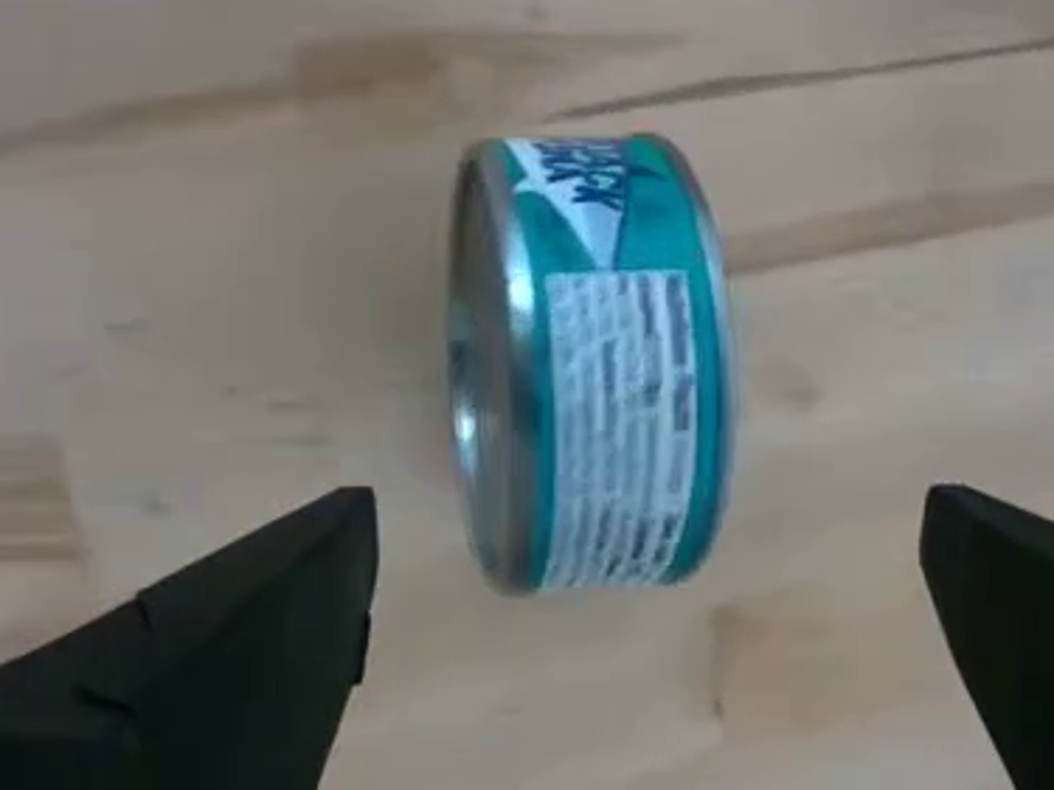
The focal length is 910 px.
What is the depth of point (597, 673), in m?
0.238
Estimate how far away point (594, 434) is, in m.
0.131
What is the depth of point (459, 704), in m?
0.229
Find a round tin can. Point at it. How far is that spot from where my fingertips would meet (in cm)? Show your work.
Where the fingertips would meet: at (657, 519), depth ≈ 11.0 cm
Round tin can: at (586, 305), depth ≈ 13.1 cm
Forward = object depth - fingertip depth = 13.1 - 11.0 = 2.1 cm
Right of the fingertips ≈ -0.8 cm
Down from the fingertips ≈ -2.7 cm
Straight-line distance = √(forward² + right² + down²) = √(2.1² + (-0.8)² + (-2.7)²) = 3.5 cm
